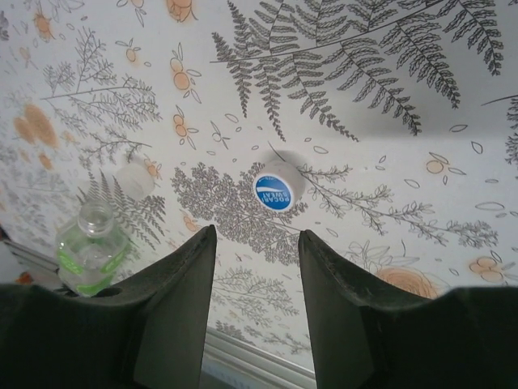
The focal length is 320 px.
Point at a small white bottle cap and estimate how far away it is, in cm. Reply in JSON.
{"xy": [279, 184], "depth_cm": 19.1}
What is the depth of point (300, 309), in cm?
27.6
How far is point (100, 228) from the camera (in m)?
0.298
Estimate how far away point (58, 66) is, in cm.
25.9
